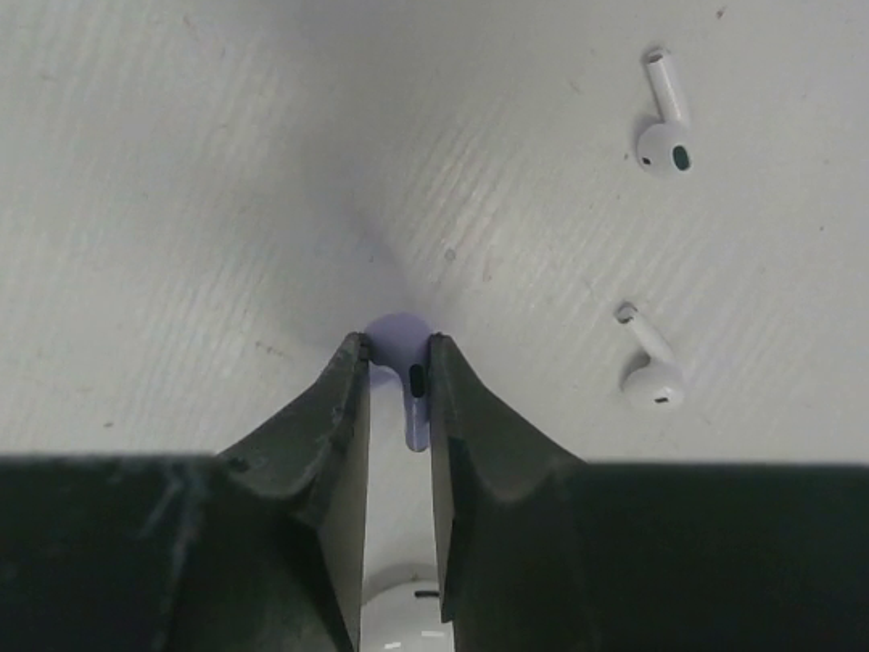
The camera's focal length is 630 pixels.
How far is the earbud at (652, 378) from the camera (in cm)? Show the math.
Physical span ≈ 2.6 cm
Edges: (648, 320), (655, 410)
Apparent span = √((655 − 648)² + (410 − 320)²) = 90 px
Distance from the camera = focal length × physical span / apparent span = 630 × 2.6 / 90 = 18.2 cm
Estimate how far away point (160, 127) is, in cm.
15.2
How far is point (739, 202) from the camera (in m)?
0.175
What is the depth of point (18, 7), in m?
0.141
